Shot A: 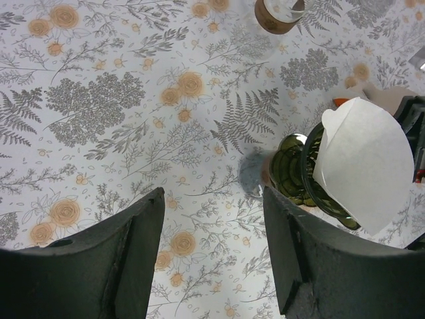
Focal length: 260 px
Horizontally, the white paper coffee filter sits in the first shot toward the right.
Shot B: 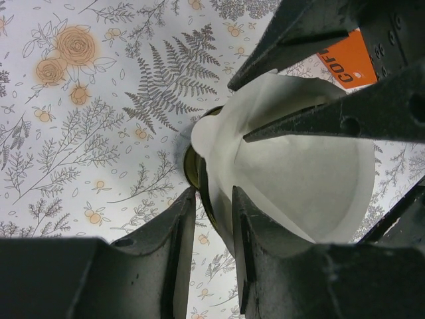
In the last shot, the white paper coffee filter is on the right.
